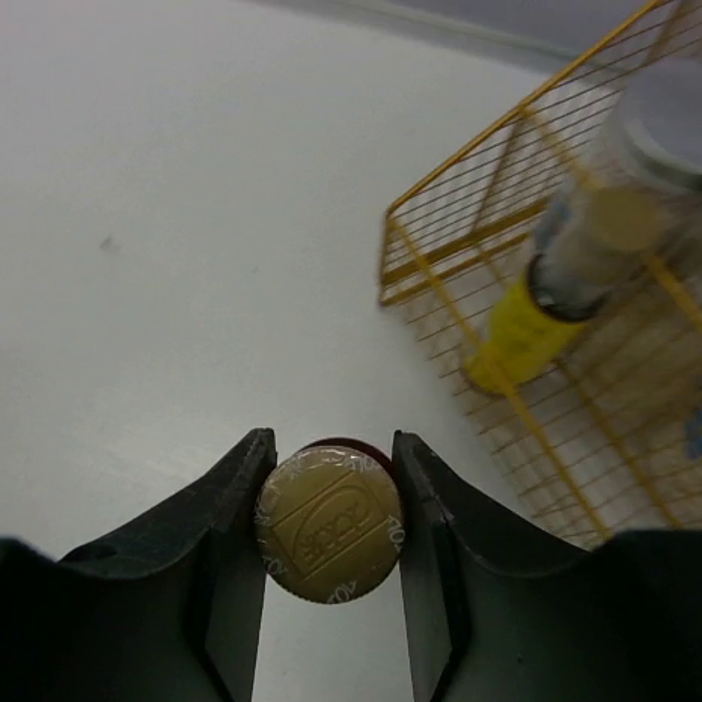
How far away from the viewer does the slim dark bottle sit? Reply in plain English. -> About 11.0 cm from the camera.
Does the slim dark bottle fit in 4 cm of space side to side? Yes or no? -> yes
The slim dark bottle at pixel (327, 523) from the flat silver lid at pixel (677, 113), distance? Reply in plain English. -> My estimate is 22.3 cm.
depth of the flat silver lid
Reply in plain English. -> 23.1 cm or so.
